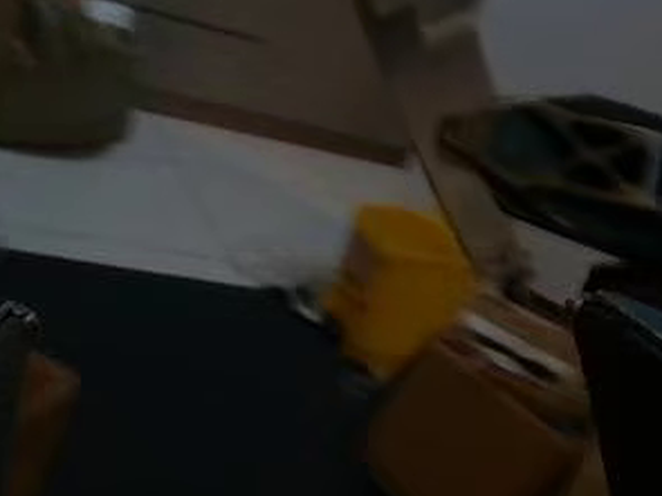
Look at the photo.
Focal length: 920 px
> Range to point 387,5?
18.8 cm.
> Point 427,106 is it farther from camera than point 12,391?
yep
> how far point 479,225 from point 387,5
I get 4.9 cm.
> For the log: distance between point 12,391 and point 427,106?
Looks like 11.5 cm.
> What is the distance between the camera and point 479,225?
Depth: 19.5 cm.
